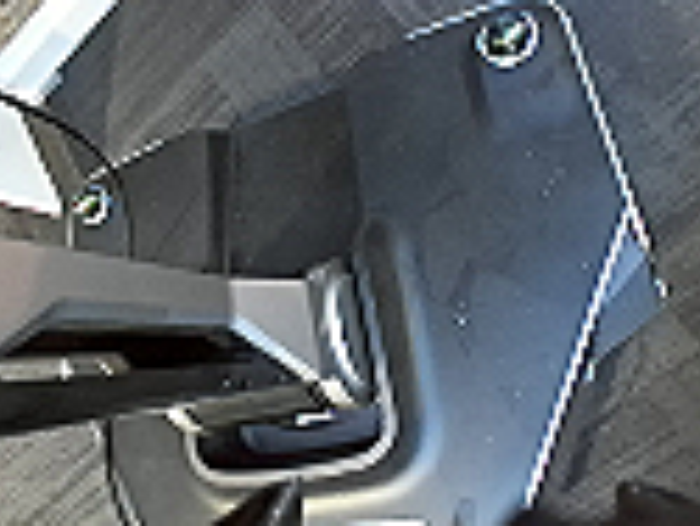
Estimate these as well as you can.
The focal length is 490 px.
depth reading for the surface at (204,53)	85 cm
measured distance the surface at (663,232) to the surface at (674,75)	21 cm
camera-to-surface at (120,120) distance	91 cm
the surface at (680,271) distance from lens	60 cm
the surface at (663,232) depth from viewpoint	62 cm
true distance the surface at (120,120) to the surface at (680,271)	93 cm
